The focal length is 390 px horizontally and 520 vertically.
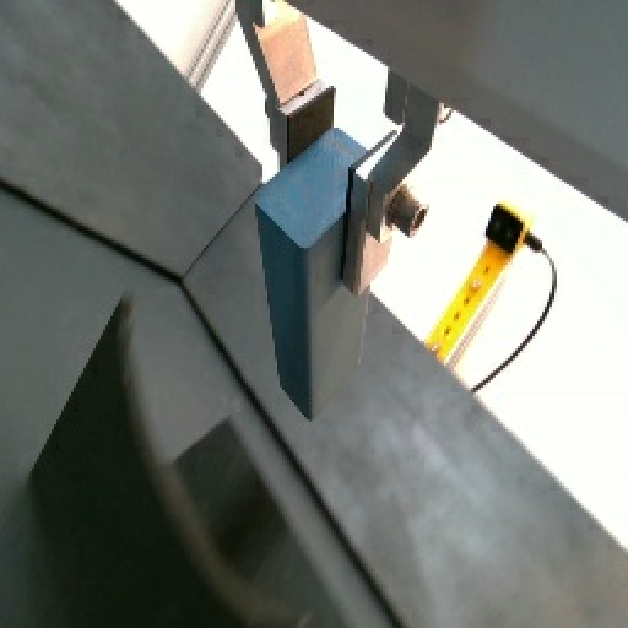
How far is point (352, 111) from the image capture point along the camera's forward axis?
0.723 meters

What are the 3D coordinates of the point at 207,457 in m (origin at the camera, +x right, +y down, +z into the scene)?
(-0.061, 0.064, 0.233)

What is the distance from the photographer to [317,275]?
12.7cm

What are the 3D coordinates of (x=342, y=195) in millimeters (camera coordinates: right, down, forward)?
(11, -30, 125)

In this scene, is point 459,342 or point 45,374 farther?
point 459,342

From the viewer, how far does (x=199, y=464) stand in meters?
0.231

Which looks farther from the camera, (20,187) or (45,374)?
(20,187)

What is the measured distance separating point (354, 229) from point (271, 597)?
150mm

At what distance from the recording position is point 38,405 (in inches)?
7.76

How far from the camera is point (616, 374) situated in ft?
1.375

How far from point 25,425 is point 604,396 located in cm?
52.2

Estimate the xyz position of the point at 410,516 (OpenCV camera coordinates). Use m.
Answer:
(0.091, 0.131, 0.333)

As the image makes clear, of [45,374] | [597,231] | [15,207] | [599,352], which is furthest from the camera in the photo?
[597,231]

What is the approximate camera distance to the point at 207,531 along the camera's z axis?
0.688 feet

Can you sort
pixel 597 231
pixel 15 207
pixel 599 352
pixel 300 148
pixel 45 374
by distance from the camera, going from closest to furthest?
pixel 300 148, pixel 45 374, pixel 15 207, pixel 599 352, pixel 597 231

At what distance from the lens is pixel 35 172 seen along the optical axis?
34.7cm

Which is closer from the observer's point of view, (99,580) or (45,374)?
(99,580)

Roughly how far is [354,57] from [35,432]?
74.0 centimetres

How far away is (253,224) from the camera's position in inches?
22.28

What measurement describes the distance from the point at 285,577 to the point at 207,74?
931 mm

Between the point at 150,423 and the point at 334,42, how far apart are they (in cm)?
72.2

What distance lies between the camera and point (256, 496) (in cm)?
22.0

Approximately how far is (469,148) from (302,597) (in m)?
0.582
